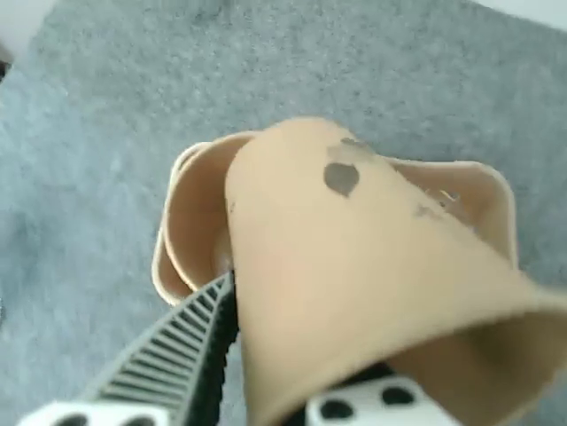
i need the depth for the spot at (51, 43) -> Roughly 36.7 cm.
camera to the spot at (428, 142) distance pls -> About 32.9 cm from the camera.
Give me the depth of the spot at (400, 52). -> Close to 34.6 cm.
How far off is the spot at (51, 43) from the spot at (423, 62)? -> Around 33.4 cm.
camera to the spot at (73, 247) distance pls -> I'd estimate 33.4 cm.
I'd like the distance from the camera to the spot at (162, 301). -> Roughly 32.0 cm.
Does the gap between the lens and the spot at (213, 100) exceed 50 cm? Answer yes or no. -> no
